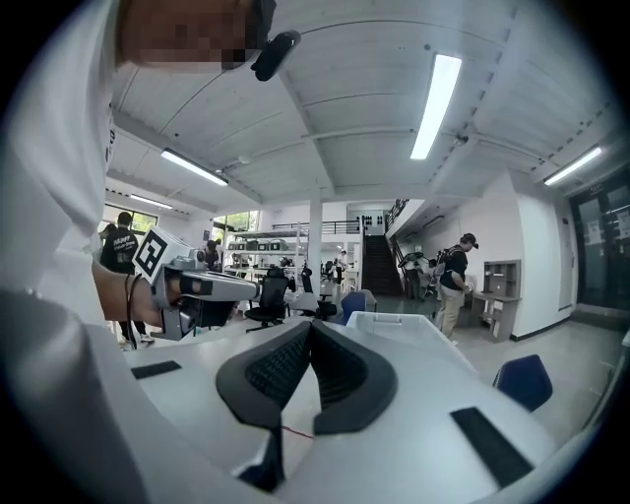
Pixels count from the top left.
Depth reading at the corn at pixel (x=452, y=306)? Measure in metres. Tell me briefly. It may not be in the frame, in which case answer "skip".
skip
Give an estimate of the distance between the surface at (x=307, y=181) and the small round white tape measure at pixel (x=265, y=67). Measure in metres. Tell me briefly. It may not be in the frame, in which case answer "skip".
skip
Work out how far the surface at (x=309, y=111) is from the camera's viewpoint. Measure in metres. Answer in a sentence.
The camera sees the surface at (x=309, y=111) at a depth of 1.32 m.
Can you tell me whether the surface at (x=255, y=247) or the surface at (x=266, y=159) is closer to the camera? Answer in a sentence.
Measured from the camera, the closer of the surface at (x=255, y=247) and the surface at (x=266, y=159) is the surface at (x=266, y=159).
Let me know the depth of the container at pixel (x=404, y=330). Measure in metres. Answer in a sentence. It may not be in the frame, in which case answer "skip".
The estimated depth of the container at pixel (x=404, y=330) from the camera is 0.75 m.
